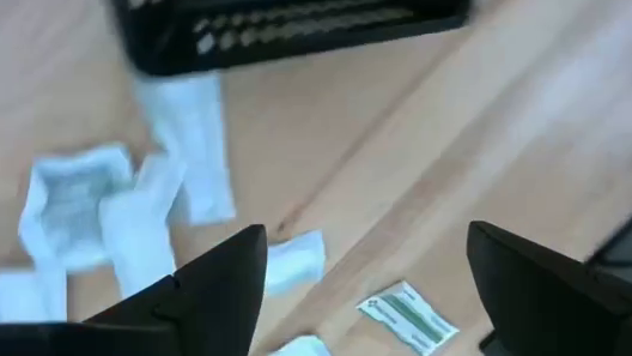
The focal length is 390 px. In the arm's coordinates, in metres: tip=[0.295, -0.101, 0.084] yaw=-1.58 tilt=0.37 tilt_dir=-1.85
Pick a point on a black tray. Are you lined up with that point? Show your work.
Black tray: at (210, 16)
Where the gripper would land: (287, 135)
Offset right in the picture ≈ -0.028 m
Offset up in the picture ≈ 0.054 m
Picture right, in the arm's axes = (cos(yaw), sin(yaw)) = (cos(-1.58), sin(-1.58)) = (-0.009, -1.000)
Picture up, in the arm's axes = (-sin(yaw), cos(yaw)) = (1.000, -0.009)
Move = offset right * picture right + offset up * picture up = -0.028 * (-0.009, -1.000) + 0.054 * (1.000, -0.009) = (0.054, 0.028) m
New position = tip + move = (0.295, -0.101) + (0.054, 0.028) = (0.349, -0.073) m
Distance to move = sqrt(0.054^2 + 0.028^2) = 0.061 m
Lined up (within 0.02 m)? 0.061 >= 0.02, so no
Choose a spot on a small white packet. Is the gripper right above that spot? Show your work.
Small white packet: at (295, 255)
Where the gripper would land: (287, 135)
Offset right in the picture ≈ 0.001 m
Offset up in the picture ≈ -0.069 m
Picture right, in the arm's axes = (cos(yaw), sin(yaw)) = (cos(-1.58), sin(-1.58)) = (-0.009, -1.000)
Picture up, in the arm's axes = (-sin(yaw), cos(yaw)) = (1.000, -0.009)
Move = offset right * picture right + offset up * picture up = 0.001 * (-0.009, -1.000) + (-0.069) * (1.000, -0.009) = (-0.069, 0.000) m
New position = tip + move = (0.295, -0.101) + (-0.069, 0.000) = (0.226, -0.101) m
Distance to move = sqrt((-0.069)^2 + 0.000^2) = 0.069 m
Lined up (within 0.02 m)? 0.069 >= 0.02, so no
